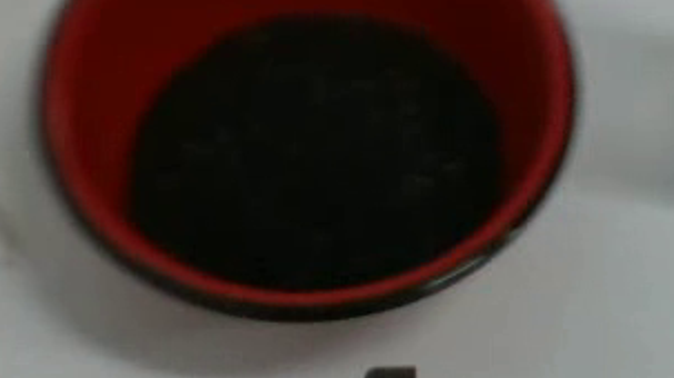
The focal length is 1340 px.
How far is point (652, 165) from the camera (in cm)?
45.5
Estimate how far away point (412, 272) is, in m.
0.359
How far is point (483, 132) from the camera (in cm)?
42.5
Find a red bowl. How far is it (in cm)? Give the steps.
Location: (305, 94)
Edges: (43, 94), (575, 94)
Span in pixels = 575 − 43 = 532 px
Real span ≈ 15.0 cm
Distance = focal length × real span / span in pixels = 1340 × 15.0 / 532 = 37.8 cm
